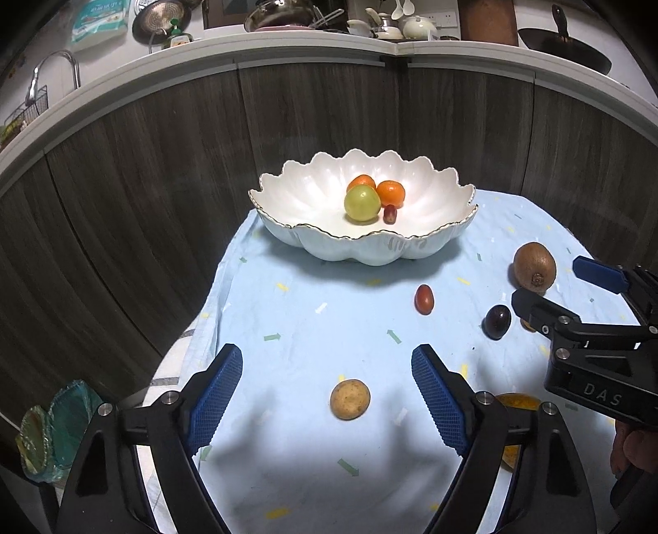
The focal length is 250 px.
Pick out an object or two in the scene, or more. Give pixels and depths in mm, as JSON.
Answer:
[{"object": "small tan fruit", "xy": [350, 399], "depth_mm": 146}]

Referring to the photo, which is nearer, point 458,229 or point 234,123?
point 458,229

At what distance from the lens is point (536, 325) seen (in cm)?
10.1

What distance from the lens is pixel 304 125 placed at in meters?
0.473

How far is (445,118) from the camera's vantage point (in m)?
0.484

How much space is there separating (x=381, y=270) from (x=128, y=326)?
55.8 centimetres

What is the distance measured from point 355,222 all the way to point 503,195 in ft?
1.124

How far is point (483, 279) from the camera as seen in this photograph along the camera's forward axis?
240 mm

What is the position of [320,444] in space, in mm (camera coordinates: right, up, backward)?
(-3, -107, -139)

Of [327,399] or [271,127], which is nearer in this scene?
[327,399]

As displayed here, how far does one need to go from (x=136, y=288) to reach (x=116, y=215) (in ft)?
0.551

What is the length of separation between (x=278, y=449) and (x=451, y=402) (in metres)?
0.123

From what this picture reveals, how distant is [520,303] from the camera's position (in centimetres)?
11.9

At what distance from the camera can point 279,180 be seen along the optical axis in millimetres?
347

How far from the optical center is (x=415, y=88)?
494 millimetres

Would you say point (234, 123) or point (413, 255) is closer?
point (413, 255)

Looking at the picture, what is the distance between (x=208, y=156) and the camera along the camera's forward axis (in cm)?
39.7

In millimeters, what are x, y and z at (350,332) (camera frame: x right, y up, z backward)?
(20, -45, -208)
